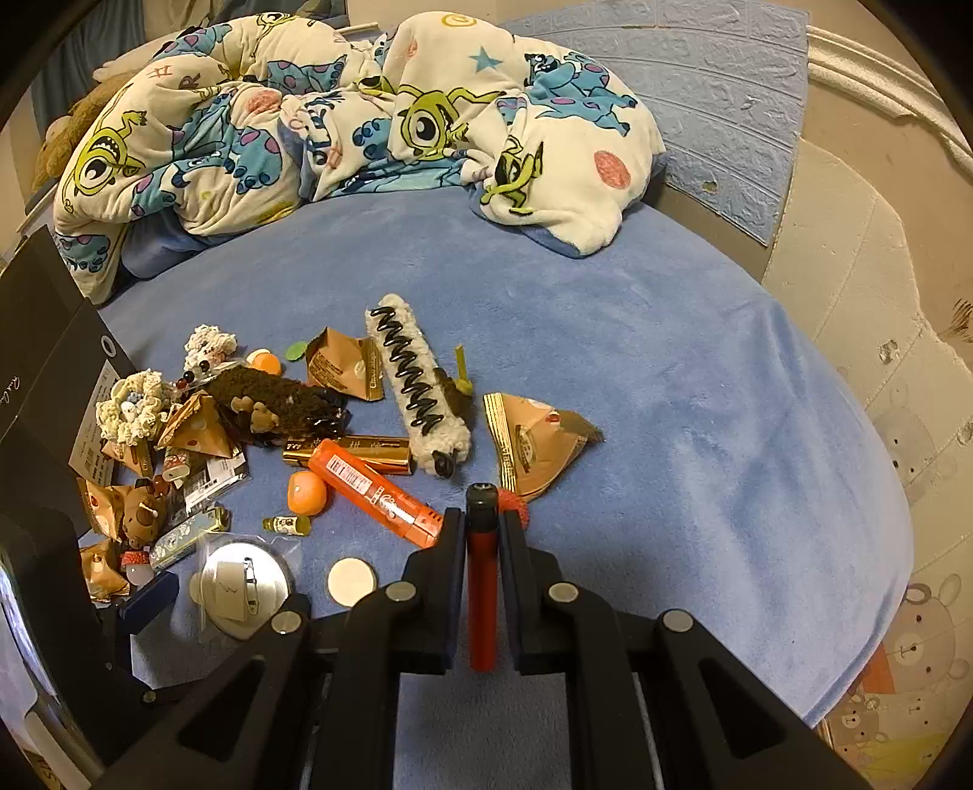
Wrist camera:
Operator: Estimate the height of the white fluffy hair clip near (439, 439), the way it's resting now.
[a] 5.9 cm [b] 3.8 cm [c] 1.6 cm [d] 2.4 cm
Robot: b
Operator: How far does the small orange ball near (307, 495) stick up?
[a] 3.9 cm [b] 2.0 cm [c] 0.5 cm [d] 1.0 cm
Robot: b
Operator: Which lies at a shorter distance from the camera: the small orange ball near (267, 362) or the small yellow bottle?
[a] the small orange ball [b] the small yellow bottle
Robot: b
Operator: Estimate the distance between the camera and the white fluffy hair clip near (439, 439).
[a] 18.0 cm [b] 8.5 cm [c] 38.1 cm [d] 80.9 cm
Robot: a
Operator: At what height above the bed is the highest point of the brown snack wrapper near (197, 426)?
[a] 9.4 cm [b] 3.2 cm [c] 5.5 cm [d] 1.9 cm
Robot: c
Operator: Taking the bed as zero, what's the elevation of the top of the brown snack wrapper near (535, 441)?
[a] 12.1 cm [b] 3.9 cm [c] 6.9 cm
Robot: b
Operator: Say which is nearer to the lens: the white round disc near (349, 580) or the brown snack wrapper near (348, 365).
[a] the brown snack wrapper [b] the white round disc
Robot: b
